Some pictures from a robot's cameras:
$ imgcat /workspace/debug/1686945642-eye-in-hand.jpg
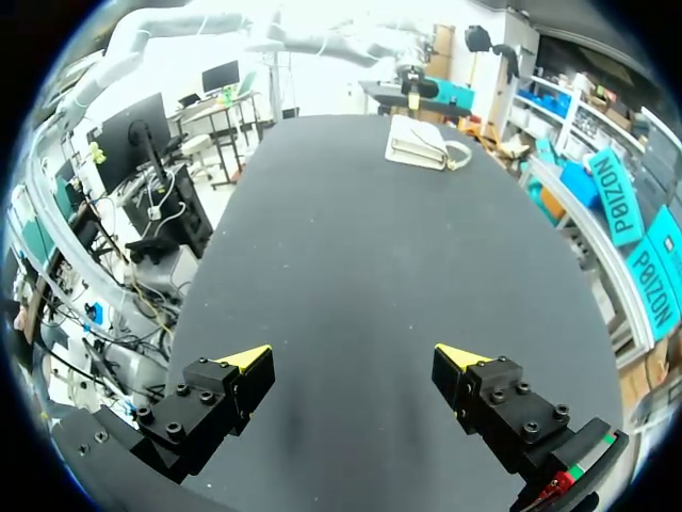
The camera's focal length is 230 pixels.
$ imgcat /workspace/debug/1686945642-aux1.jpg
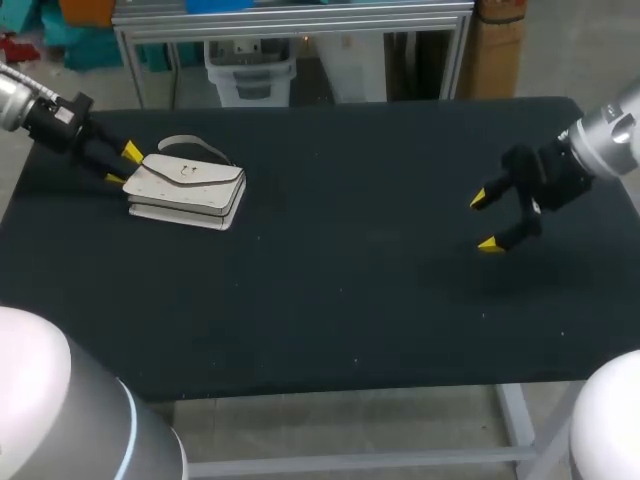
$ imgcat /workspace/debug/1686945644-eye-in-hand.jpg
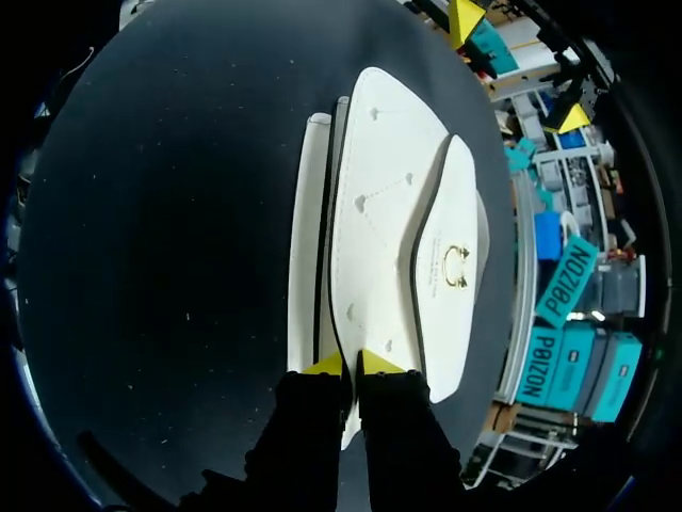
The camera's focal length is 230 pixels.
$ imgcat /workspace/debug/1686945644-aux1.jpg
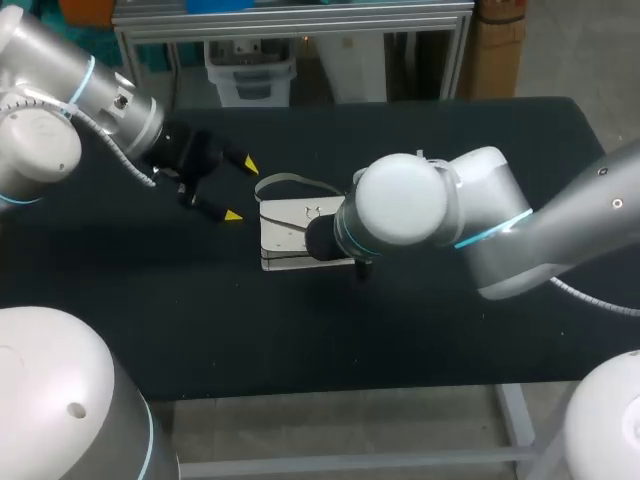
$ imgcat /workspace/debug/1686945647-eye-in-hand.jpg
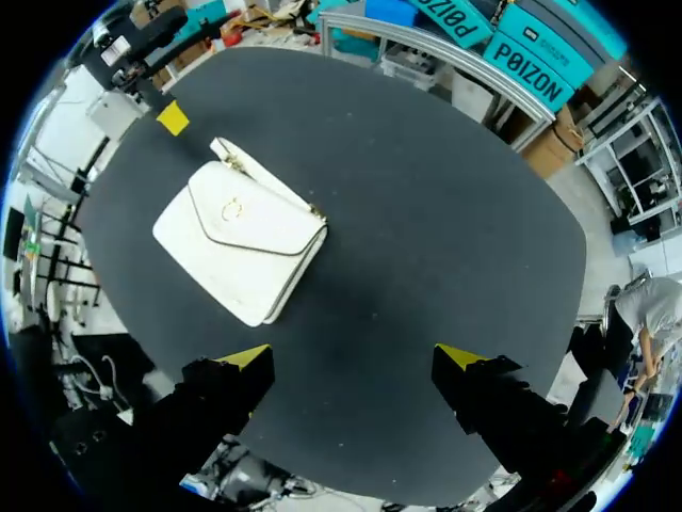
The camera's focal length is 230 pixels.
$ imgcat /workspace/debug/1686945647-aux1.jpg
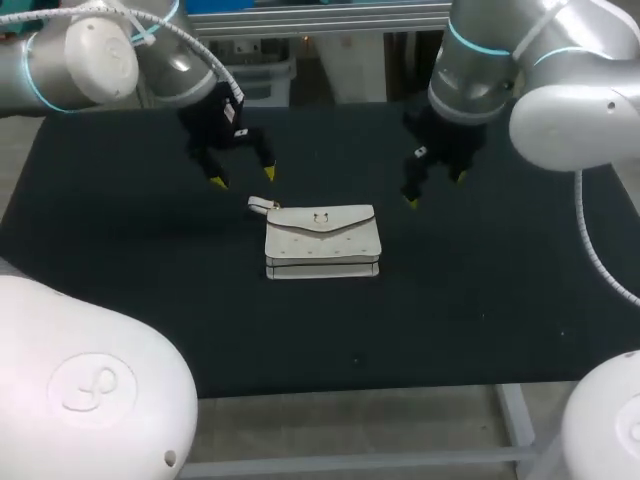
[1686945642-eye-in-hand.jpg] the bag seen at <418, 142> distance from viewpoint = 0.427 m
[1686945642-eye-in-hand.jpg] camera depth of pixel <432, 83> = 0.485 m
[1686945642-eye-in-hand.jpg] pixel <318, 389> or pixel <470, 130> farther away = pixel <470, 130>
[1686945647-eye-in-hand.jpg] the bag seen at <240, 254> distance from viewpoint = 0.215 m
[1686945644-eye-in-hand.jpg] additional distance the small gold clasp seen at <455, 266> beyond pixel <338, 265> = 0.044 m
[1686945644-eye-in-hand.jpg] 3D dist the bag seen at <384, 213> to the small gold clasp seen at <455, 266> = 0.064 m
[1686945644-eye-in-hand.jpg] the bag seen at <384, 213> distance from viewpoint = 0.105 m
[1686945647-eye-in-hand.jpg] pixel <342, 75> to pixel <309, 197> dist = 0.308 m
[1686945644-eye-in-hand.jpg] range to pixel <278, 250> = 0.118 m
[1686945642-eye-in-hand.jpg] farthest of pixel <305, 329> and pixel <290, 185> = pixel <290, 185>
